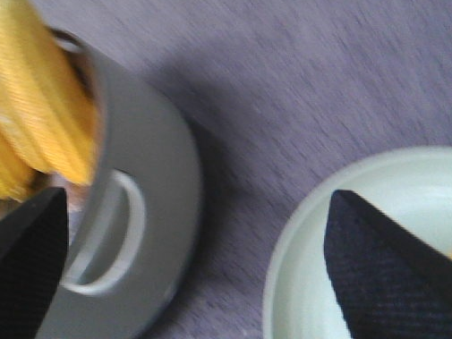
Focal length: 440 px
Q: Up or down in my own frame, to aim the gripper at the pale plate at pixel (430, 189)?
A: Down
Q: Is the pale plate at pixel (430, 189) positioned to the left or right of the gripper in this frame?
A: Right
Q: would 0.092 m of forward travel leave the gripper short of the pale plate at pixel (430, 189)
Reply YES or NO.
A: YES
